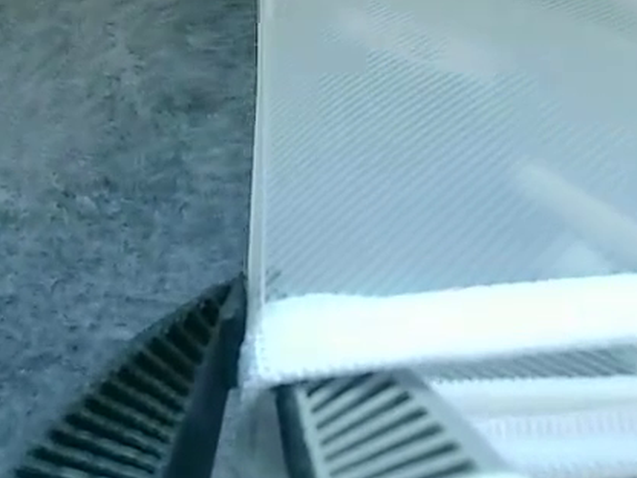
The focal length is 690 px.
- Can you tell me whether the spot at pixel (x=161, y=55) or the spot at pixel (x=290, y=192) is closer to the camera?
- the spot at pixel (x=290, y=192)
- Compare the depth of the spot at pixel (x=274, y=34) and the spot at pixel (x=360, y=431); which is closer to the camera?
- the spot at pixel (x=360, y=431)
- please estimate depth for the spot at pixel (x=201, y=172)
- 23.1 cm
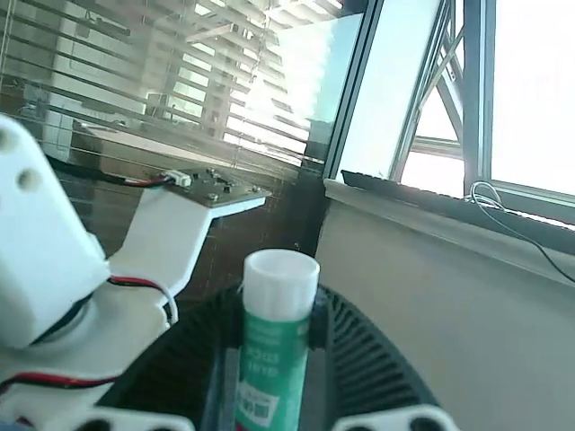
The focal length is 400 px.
- Can you tell me whether the spot at pixel (x=359, y=143) or the spot at pixel (x=466, y=417) is closer to the camera?
- the spot at pixel (x=466, y=417)
- Compare the depth of the spot at pixel (x=262, y=61) and the glue stick at (x=274, y=341); which is closer to the camera?
- the glue stick at (x=274, y=341)
- please estimate depth for the spot at pixel (x=329, y=317)
- 11.0 cm
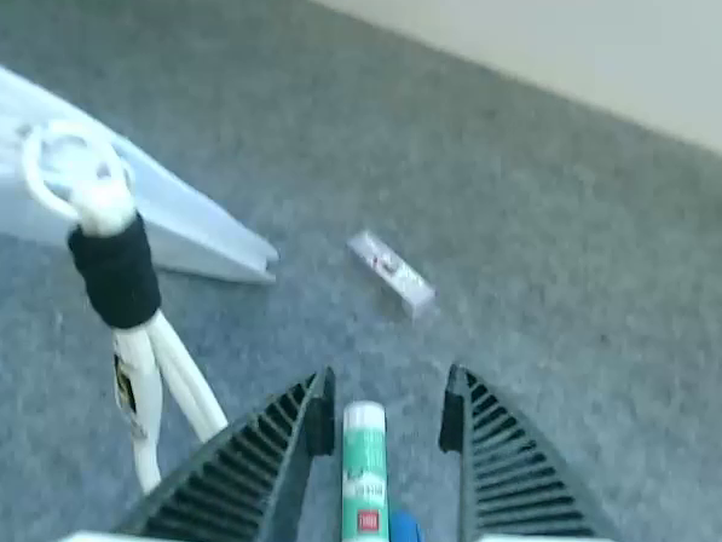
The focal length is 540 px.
- Can you tell me whether the spot at pixel (x=669, y=144) or the spot at pixel (x=591, y=465) is closer to the camera?
- the spot at pixel (x=591, y=465)
- Compare the depth of the spot at pixel (x=388, y=119) and the spot at pixel (x=691, y=541); which is closer to the camera?
- the spot at pixel (x=691, y=541)
- please estimate depth for the glue stick at (x=363, y=472)
- 22.8 cm
